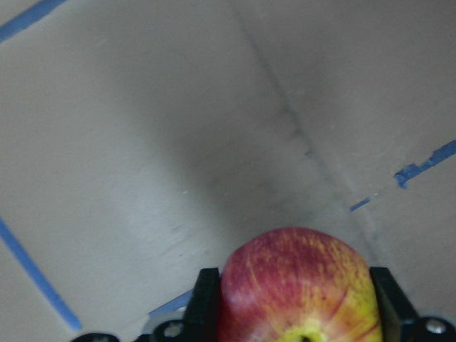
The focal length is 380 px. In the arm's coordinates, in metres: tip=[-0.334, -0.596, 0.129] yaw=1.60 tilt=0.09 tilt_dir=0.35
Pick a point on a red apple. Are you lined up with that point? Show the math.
Red apple: at (297, 286)
Going straight down, the gripper lands at: (297, 282)
Offset right in the picture ≈ -0.003 m
Offset up in the picture ≈ 0.015 m
Picture right, in the arm's axes = (cos(yaw), sin(yaw)) = (cos(1.60), sin(1.60)) = (-0.029, 1.000)
Picture up, in the arm's axes = (-sin(yaw), cos(yaw)) = (-1.000, -0.029)
Move = offset right × picture right + offset up × picture up = -0.003 × (-0.029, 1.000) + 0.015 × (-1.000, -0.029) = (-0.015, -0.003) m
New position = tip + move = (-0.334, -0.596) + (-0.015, -0.003) = (-0.349, -0.599) m
Distance to move = √((-0.015)² + (-0.003)²) = 0.015 m
Lined up (within 0.02 m)? 0.015 < 0.02, so yes
